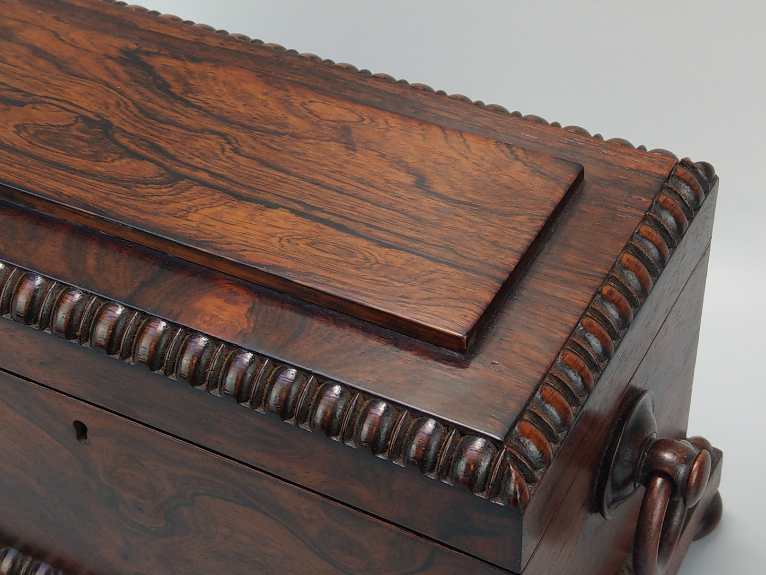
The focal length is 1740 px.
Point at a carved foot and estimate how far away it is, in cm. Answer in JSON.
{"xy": [710, 516], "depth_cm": 82.9}
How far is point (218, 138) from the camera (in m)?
0.715
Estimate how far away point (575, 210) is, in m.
0.694
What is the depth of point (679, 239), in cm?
69.9
